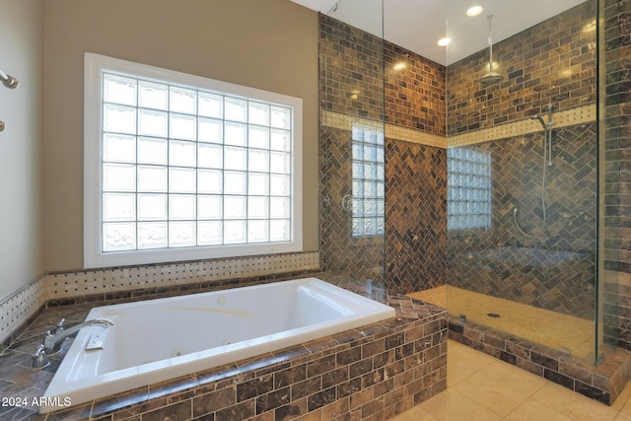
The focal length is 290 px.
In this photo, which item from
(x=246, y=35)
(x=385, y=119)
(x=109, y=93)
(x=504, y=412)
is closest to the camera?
(x=504, y=412)

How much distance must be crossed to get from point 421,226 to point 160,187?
295cm

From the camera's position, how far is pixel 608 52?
7.13 feet

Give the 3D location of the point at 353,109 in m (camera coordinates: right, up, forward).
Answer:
(0.35, 0.94, 2.71)

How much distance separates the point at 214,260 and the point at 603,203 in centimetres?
292

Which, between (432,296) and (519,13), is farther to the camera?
(432,296)

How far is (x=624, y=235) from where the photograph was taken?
2.14 meters

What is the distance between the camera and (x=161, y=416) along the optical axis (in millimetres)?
965

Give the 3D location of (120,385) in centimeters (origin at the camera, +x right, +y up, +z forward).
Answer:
(-66, -60, 99)

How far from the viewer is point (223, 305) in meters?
2.03

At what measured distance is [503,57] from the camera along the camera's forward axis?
10.0 feet

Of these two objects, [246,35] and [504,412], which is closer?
[504,412]

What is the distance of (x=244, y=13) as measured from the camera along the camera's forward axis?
2385mm

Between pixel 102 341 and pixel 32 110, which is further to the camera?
pixel 32 110

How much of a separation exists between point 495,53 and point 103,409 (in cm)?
407

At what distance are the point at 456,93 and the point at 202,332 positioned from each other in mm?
3648

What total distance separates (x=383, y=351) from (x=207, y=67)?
2291mm

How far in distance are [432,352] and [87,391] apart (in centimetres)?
164

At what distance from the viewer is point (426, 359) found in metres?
1.68

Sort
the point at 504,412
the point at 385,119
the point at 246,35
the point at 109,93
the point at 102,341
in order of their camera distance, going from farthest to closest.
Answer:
the point at 385,119, the point at 246,35, the point at 109,93, the point at 504,412, the point at 102,341

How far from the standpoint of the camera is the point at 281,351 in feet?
4.21

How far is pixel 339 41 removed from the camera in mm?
2758

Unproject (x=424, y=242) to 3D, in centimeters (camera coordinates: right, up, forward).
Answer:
(139, -40, 370)
